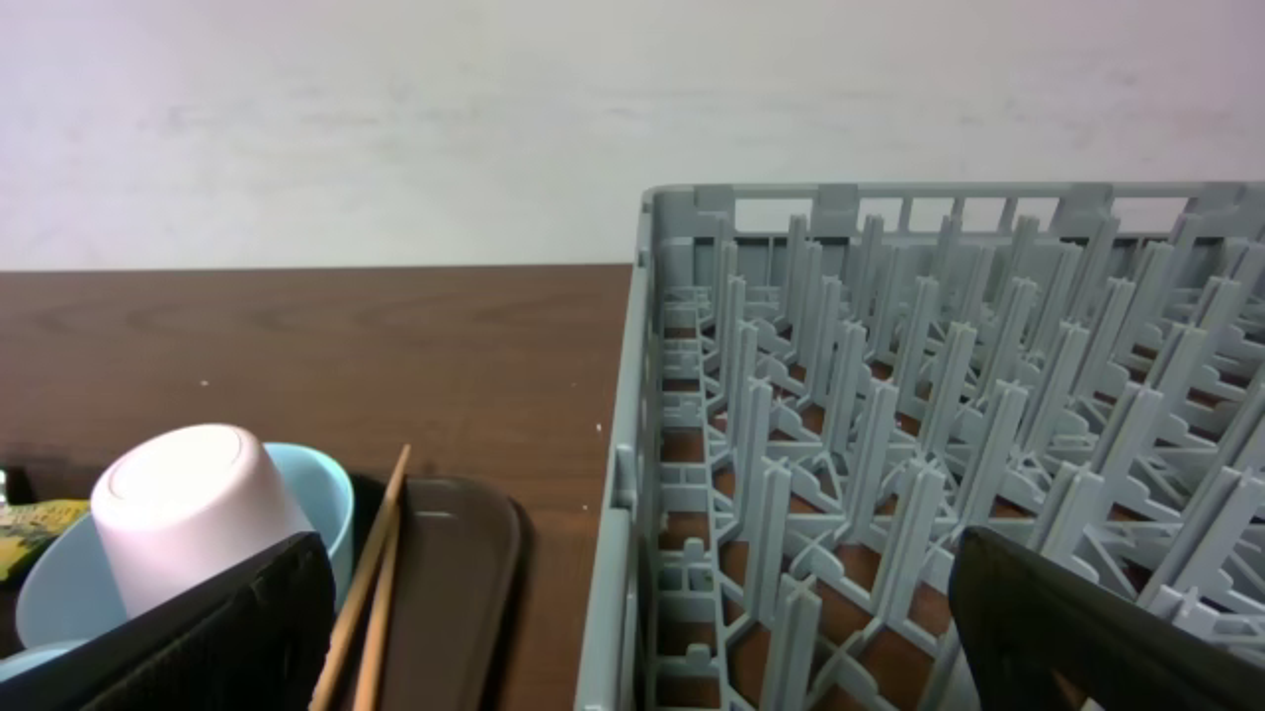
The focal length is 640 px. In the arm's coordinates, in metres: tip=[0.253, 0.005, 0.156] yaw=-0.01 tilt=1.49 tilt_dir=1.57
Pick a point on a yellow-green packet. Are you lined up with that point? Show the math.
Yellow-green packet: at (32, 524)
Spot straight below the gripper: below the image
Error right in the image ≈ -0.304 m
Error up in the image ≈ 0.166 m
Image right, in the arm's axes = (cos(yaw), sin(yaw)) = (cos(-0.01), sin(-0.01)) = (1.000, -0.010)
Image up, in the arm's axes = (-sin(yaw), cos(yaw)) = (0.010, 1.000)
Move = error right × image right + error up × image up = -0.304 × (1.000, -0.010) + 0.166 × (0.010, 1.000) = (-0.302, 0.169) m
New position = tip + move = (0.253, 0.005) + (-0.302, 0.169) = (-0.049, 0.174) m
Length of the move = √((-0.302)² + 0.169²) = 0.346 m
Lined up (within 0.02 m)? 0.346 ≥ 0.02, so no
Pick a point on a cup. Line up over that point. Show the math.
Cup: at (194, 506)
Spot straight below the gripper: below the image
Error right in the image ≈ -0.160 m
Error up in the image ≈ 0.105 m
Image right, in the arm's axes = (cos(yaw), sin(yaw)) = (cos(-0.01), sin(-0.01)) = (1.000, -0.010)
Image up, in the arm's axes = (-sin(yaw), cos(yaw)) = (0.010, 1.000)
Move = error right × image right + error up × image up = -0.160 × (1.000, -0.010) + 0.105 × (0.010, 1.000) = (-0.159, 0.107) m
New position = tip + move = (0.253, 0.005) + (-0.159, 0.107) = (0.094, 0.112) m
Length of the move = √((-0.159)² + 0.107²) = 0.192 m
Lined up to begin with (within 0.02 m)? 0.192 ≥ 0.02, so no
